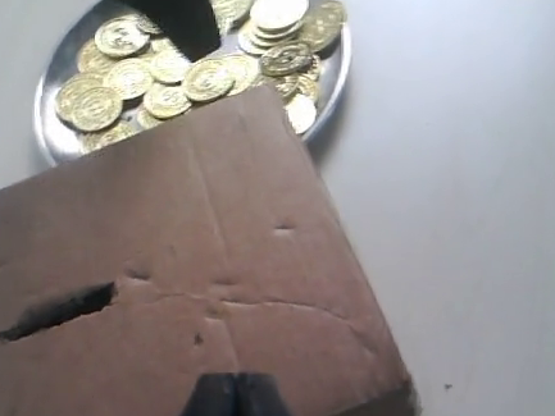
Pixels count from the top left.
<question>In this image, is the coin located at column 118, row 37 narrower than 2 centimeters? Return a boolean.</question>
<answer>False</answer>
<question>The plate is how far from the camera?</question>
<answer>I'd estimate 40.2 centimeters.</answer>
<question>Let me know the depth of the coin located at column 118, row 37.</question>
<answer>It's about 43.6 centimeters away.</answer>
